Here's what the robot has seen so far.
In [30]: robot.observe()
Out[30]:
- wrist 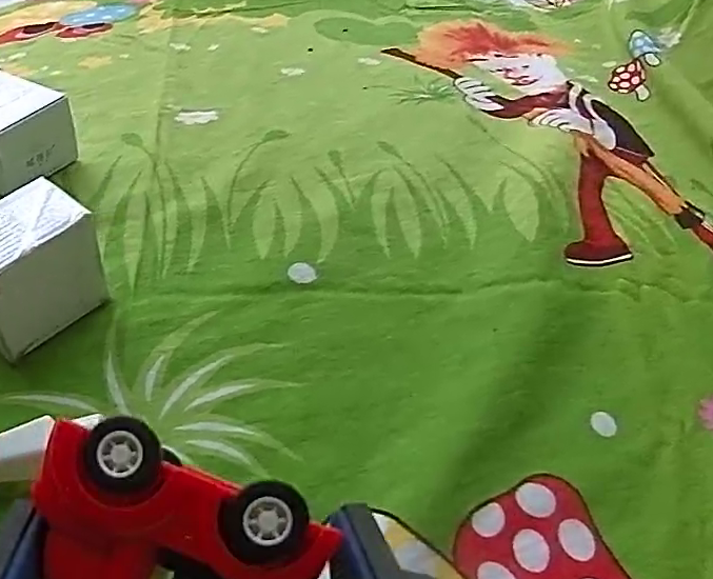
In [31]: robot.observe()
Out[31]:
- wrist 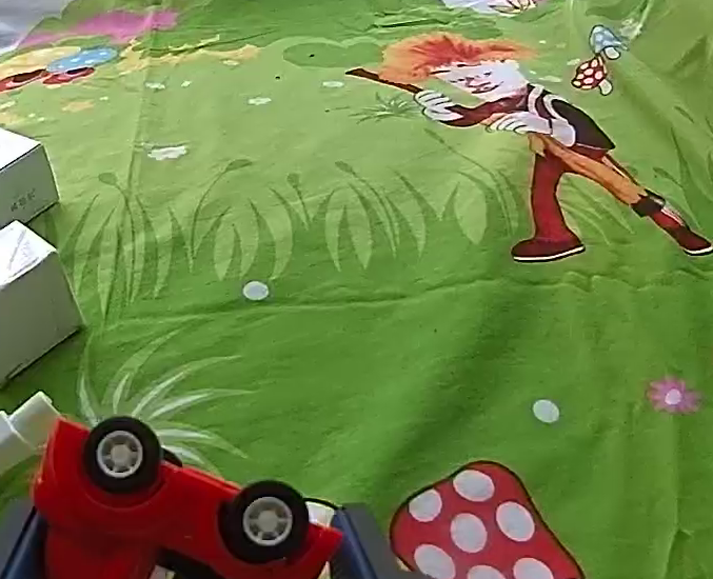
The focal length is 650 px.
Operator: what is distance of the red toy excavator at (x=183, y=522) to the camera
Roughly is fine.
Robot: 9 centimeters
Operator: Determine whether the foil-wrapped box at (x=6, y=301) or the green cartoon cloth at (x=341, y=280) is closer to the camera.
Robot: the foil-wrapped box
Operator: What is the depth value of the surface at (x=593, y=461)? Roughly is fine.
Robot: 21 centimeters
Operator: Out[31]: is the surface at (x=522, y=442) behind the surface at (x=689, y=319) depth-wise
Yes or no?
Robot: no
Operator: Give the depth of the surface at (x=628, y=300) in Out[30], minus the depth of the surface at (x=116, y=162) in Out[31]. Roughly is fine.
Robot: -8 centimeters
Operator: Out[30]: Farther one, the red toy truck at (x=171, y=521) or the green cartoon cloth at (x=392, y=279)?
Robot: the green cartoon cloth
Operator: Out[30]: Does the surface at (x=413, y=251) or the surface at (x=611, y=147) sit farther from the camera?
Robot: the surface at (x=611, y=147)
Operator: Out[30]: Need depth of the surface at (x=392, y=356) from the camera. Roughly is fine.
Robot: 22 centimeters
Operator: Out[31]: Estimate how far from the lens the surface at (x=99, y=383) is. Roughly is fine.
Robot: 22 centimeters
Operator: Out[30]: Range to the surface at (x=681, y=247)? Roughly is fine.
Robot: 29 centimeters
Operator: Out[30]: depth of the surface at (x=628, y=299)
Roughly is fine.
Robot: 25 centimeters
